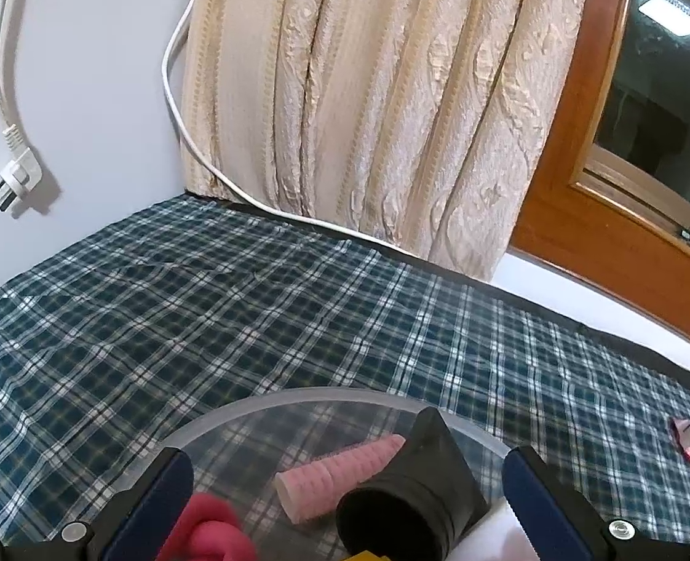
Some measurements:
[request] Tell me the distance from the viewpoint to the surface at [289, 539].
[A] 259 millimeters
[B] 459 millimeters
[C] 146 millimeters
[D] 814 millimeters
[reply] [C] 146 millimeters
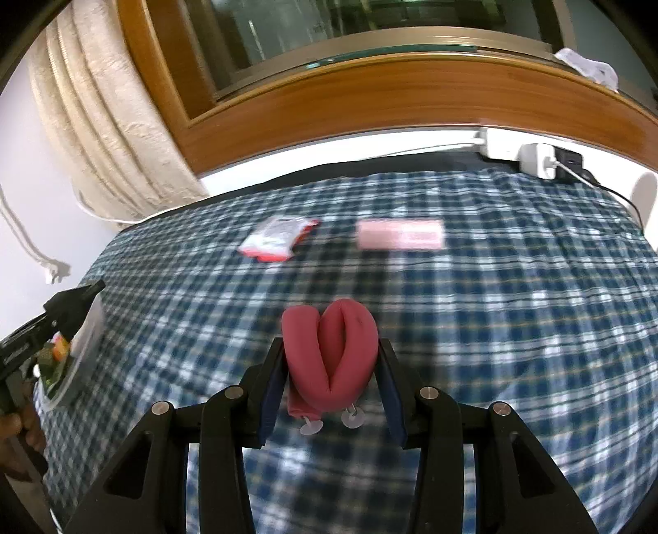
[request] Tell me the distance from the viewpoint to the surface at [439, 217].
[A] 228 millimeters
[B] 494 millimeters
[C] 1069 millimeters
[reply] [A] 228 millimeters
